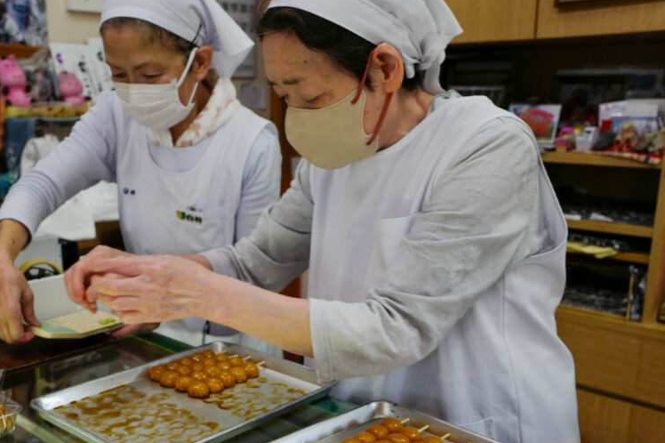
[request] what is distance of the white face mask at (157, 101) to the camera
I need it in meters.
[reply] 1.66 m
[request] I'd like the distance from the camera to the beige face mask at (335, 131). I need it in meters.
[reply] 1.27 m
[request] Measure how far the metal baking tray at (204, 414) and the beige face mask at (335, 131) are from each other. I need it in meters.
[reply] 0.41 m
